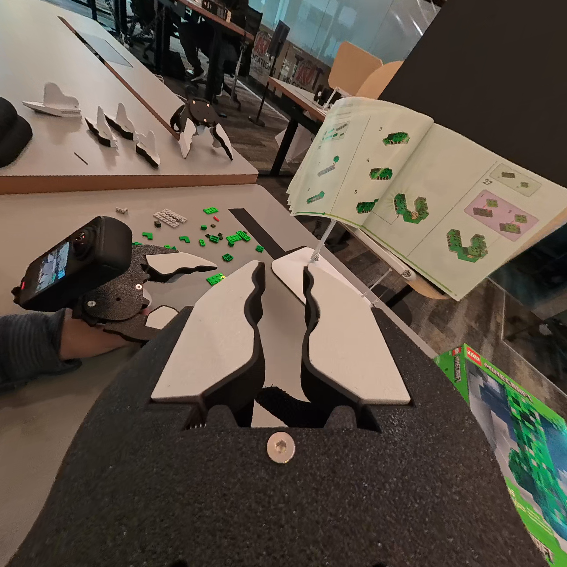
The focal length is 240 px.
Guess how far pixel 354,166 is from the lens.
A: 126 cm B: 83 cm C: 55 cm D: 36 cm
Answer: D
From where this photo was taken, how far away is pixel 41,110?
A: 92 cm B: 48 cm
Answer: B
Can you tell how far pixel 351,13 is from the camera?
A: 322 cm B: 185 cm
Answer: A
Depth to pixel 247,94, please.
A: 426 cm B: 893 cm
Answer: A
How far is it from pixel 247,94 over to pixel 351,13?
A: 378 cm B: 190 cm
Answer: B
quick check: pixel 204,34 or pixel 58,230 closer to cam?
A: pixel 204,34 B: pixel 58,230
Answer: B
